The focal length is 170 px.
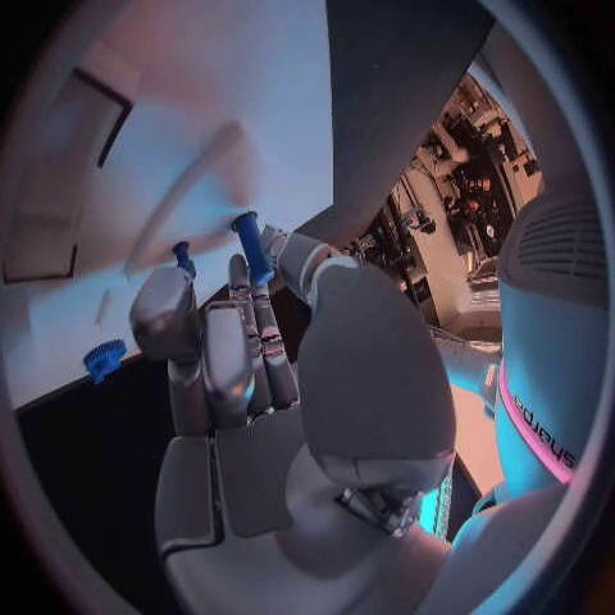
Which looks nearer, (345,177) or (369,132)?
(369,132)

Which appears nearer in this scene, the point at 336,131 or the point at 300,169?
the point at 336,131

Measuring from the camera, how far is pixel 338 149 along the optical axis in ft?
0.39

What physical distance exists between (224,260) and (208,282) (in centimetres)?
4.3

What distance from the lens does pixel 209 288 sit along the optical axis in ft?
0.72

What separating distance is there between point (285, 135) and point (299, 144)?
1.5cm

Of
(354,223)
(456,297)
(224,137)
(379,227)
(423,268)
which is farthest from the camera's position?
(456,297)

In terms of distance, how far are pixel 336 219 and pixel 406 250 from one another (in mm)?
402

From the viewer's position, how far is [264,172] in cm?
9.9

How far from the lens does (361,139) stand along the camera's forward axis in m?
0.12

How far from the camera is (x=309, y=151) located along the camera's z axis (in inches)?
4.11

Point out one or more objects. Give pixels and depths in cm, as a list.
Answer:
- blue peg (253, 247): 11.6 cm

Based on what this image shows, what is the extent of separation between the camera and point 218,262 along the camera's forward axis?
16.6 cm

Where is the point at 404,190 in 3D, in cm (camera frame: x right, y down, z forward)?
(137.8, -127.4, 189.8)

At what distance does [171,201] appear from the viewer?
6.8cm

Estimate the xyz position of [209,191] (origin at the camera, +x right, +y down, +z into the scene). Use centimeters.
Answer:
(-5.3, -5.3, 8.1)

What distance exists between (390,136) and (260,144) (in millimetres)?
136

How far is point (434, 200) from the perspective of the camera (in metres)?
1.88
